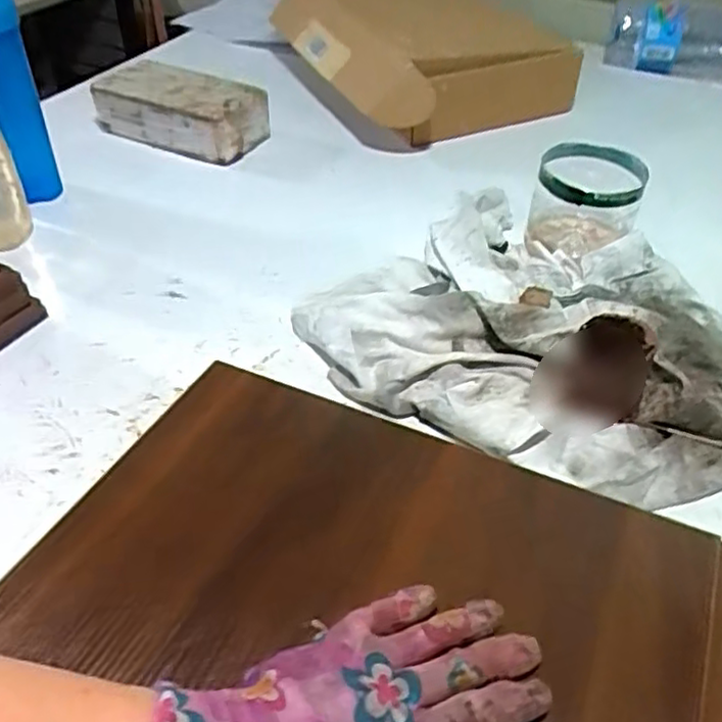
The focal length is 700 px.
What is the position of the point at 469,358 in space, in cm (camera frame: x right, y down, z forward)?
(8.8, -0.2, 56.8)

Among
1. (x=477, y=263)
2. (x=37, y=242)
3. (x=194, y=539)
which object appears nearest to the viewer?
(x=194, y=539)

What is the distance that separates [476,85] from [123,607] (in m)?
0.715

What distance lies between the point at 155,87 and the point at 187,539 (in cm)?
72.7

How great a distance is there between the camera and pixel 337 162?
3.007 ft

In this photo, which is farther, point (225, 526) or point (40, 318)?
point (40, 318)

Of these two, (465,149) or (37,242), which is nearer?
(37,242)

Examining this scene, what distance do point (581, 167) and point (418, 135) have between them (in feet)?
0.836

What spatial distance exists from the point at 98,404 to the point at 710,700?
1.547ft

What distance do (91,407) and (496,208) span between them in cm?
46.6

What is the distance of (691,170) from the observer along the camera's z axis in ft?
3.802

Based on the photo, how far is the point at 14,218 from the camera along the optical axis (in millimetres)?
777

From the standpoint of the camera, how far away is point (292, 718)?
1.031ft

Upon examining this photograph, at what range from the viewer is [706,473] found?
50.5cm

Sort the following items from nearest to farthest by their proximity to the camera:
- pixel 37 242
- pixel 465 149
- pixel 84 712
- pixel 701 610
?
1. pixel 84 712
2. pixel 701 610
3. pixel 37 242
4. pixel 465 149

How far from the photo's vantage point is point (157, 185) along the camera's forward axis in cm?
105.7

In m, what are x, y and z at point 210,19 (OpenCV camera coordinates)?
(-0.314, -0.714, 1.494)

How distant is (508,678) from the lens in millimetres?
354

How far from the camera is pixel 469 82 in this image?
861 mm

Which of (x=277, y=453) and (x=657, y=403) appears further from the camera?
(x=657, y=403)

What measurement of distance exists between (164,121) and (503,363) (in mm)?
583

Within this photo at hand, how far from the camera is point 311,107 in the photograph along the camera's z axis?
93.7 cm

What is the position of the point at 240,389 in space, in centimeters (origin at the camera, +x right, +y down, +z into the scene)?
(-9.0, 2.1, 52.8)
